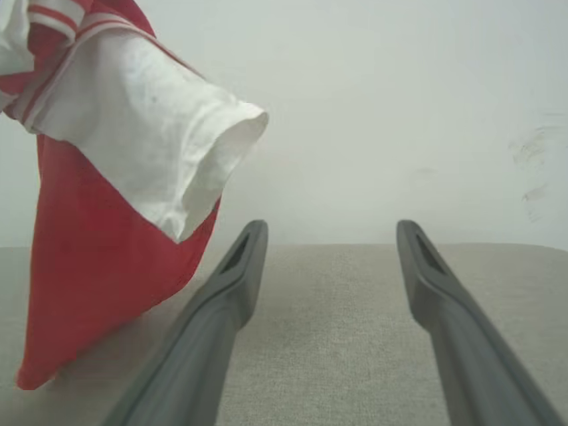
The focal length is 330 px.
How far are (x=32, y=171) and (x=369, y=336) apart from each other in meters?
0.73

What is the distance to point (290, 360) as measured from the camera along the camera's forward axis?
270 millimetres

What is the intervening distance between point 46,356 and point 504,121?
655 millimetres

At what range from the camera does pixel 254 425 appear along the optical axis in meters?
0.23

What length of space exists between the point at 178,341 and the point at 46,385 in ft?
0.96

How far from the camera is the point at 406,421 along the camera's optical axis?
0.21 metres

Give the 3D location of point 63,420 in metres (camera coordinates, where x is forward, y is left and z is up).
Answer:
(0.250, 0.160, -0.151)

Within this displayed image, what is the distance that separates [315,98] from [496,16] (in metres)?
0.31

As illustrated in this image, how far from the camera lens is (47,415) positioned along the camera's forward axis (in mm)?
255

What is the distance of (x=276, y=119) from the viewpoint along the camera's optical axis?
56.9 cm

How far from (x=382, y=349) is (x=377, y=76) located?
16.78 inches

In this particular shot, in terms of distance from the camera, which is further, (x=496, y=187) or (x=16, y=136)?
(x=16, y=136)

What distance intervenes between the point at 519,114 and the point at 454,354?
1.943 feet

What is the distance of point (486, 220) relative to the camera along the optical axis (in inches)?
22.19

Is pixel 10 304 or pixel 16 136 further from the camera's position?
pixel 16 136

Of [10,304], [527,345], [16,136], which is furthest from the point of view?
[16,136]

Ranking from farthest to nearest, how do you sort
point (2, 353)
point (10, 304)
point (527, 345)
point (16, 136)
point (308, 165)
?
point (16, 136), point (308, 165), point (10, 304), point (2, 353), point (527, 345)

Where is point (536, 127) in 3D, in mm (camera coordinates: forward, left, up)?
(491, -430, 147)

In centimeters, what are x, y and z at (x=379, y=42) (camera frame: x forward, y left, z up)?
(49.4, -15.1, 27.3)

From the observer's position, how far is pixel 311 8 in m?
0.50

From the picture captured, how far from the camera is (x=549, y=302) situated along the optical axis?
0.970ft

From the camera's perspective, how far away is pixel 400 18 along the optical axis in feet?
1.57

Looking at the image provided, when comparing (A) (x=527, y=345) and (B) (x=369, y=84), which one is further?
(B) (x=369, y=84)
